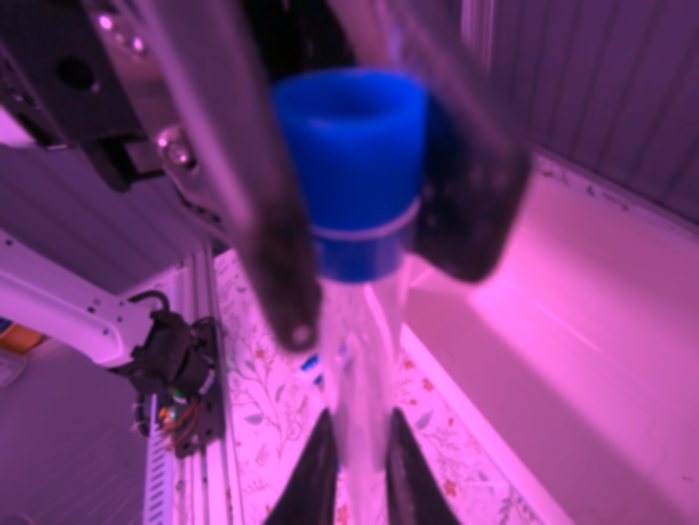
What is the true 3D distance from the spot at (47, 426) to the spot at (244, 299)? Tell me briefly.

Approximately 0.371 metres.

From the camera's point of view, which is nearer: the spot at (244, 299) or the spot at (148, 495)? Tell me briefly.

Looks like the spot at (148, 495).

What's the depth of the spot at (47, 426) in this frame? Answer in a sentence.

It's about 0.529 metres away.

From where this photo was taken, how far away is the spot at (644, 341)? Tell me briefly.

0.334 metres from the camera.

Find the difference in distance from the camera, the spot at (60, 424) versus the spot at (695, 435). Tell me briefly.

Approximately 0.242 metres.

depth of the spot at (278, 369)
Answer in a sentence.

It's roughly 0.468 metres from the lens.

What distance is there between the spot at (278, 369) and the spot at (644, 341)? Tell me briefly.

Somewhere around 0.484 metres.

